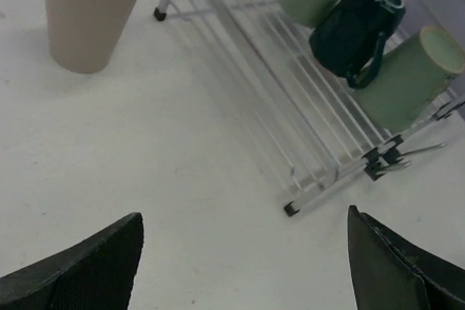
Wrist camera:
Q1. Which is safer from a crop that removes the top part of the photo, the sage green cup or the dark teal mug?
A1. the sage green cup

Q2. If y coordinates were measured upward from the bottom edge of the photo, which of the dark teal mug or the sage green cup would have the larger y?
A2. the dark teal mug

Q3. If you covered the half of the photo that doesn't show the dark teal mug, which half would stay visible, right or left?
A3. right

Q4. Turning the image 90 degrees clockwise, in which half would the dark teal mug land, top or bottom?
A4. bottom

Q5. Drag the sage green cup horizontally toward the nearest side edge of the frame. Which of its sides is at the front, right or left?
A5. right

